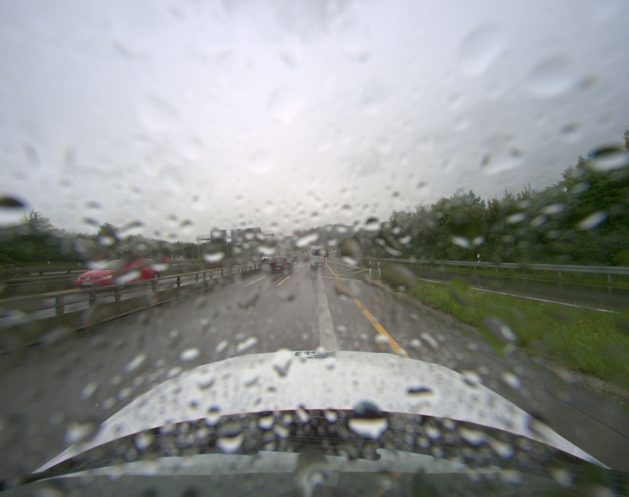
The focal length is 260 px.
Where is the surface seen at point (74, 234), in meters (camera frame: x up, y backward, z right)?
(2.28, -43.52, -41.02)

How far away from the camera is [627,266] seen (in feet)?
43.0

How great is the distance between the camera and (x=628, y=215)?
15.8 m

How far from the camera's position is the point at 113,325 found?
6.16m

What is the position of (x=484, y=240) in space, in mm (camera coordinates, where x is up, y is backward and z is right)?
(755, -23436, 15475)

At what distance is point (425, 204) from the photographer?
118ft

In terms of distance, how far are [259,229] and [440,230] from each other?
56997 millimetres

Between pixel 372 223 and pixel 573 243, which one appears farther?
pixel 372 223

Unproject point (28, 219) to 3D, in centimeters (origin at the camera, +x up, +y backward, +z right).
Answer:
(394, -3528, -3968)

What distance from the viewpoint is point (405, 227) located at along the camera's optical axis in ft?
121

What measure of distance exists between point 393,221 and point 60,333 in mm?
47718

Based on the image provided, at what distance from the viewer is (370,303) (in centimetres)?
805

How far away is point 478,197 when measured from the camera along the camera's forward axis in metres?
36.9

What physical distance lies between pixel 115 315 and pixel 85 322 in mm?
1004

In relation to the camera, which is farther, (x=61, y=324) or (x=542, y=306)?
(x=542, y=306)

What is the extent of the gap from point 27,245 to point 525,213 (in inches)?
2268

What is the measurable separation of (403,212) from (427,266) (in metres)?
17.8

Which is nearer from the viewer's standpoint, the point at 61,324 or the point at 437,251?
the point at 61,324

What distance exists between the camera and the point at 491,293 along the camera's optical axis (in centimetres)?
881

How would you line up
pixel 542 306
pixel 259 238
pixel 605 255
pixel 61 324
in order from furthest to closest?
1. pixel 259 238
2. pixel 605 255
3. pixel 542 306
4. pixel 61 324

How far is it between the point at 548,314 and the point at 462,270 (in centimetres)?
1608

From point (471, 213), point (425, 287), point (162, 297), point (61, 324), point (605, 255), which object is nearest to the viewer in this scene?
point (61, 324)

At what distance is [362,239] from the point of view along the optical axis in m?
58.3
